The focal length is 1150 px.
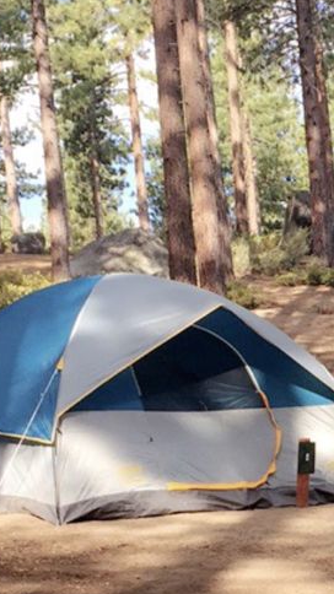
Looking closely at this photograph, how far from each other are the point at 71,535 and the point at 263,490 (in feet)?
5.56

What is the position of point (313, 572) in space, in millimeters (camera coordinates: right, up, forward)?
(867, -1631, 6688)

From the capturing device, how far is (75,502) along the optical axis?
27.1ft

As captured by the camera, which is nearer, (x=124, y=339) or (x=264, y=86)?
(x=124, y=339)

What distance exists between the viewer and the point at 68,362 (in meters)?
8.60

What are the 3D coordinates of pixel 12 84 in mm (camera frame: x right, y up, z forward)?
(-4010, 5542, 30488)

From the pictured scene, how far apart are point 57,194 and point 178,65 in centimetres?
702

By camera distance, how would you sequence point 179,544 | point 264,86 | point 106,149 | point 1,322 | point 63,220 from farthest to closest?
1. point 106,149
2. point 264,86
3. point 63,220
4. point 1,322
5. point 179,544

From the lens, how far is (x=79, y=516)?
8.25 meters

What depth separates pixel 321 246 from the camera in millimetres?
28156

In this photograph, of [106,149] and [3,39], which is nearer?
[3,39]

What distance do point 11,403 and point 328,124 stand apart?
2173 centimetres

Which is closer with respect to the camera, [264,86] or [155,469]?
[155,469]

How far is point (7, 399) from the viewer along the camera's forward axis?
8.66m

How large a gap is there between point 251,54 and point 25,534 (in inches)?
1070

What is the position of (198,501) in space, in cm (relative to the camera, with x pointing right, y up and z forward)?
(24, -155, 860)

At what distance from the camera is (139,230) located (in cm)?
2755

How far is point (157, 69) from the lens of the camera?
16.8 metres

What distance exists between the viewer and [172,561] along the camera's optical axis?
7092mm

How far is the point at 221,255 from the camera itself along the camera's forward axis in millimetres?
17135

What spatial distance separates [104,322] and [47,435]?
1.04 metres

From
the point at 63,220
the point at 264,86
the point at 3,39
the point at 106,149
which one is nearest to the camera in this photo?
the point at 63,220

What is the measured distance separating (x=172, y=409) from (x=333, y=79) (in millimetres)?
50685
